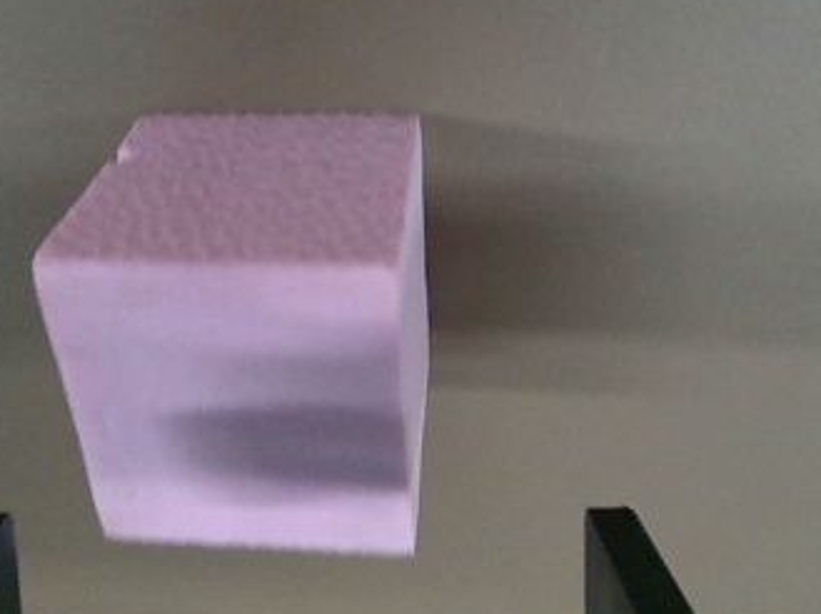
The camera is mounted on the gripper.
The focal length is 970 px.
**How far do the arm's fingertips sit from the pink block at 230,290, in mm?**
44 millimeters

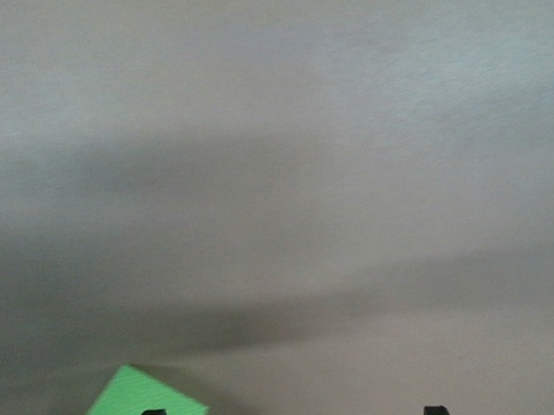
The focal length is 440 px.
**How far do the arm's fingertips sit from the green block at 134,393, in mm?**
154 millimeters

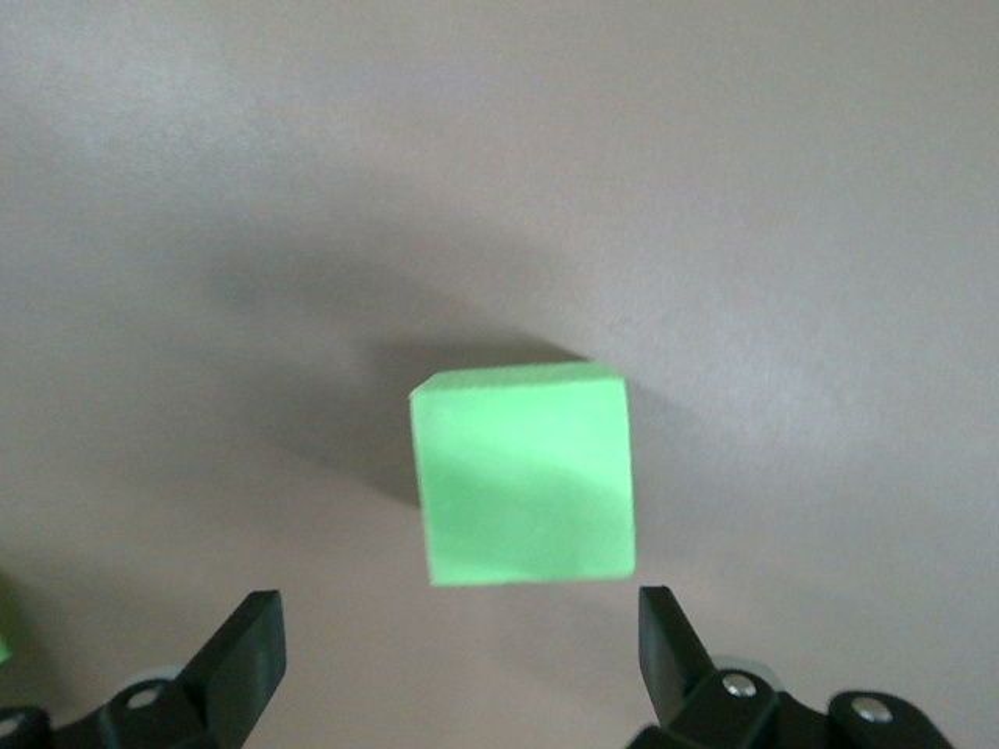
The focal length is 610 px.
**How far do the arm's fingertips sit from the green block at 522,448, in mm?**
43 millimeters

